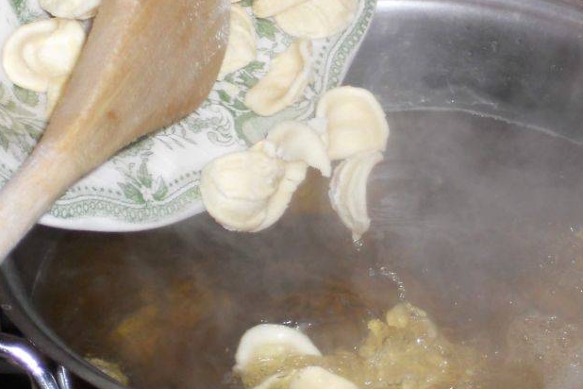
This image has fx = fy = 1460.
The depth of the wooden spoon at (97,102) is 0.486 m.
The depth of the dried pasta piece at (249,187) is 0.562 m.
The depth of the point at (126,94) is 0.498 m.
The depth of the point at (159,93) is 0.517 m.
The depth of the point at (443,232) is 0.637 m.
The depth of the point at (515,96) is 0.676 m.
